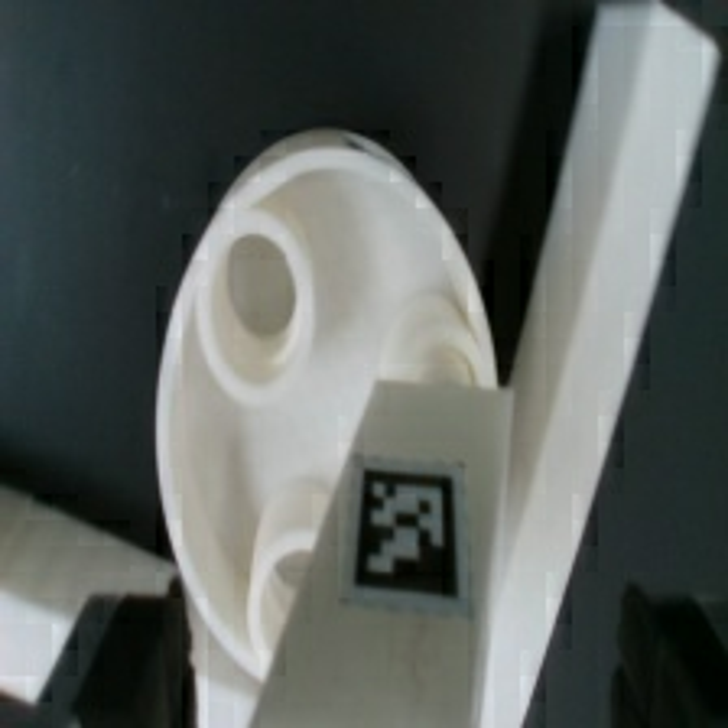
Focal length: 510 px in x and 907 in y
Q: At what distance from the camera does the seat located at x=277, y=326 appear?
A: About 16.7 cm from the camera.
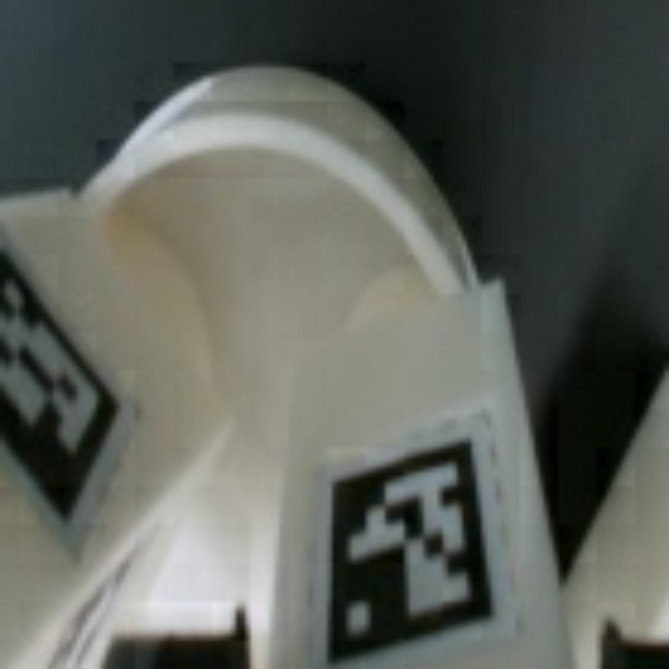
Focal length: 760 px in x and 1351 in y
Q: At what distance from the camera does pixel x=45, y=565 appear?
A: About 8.3 cm from the camera.
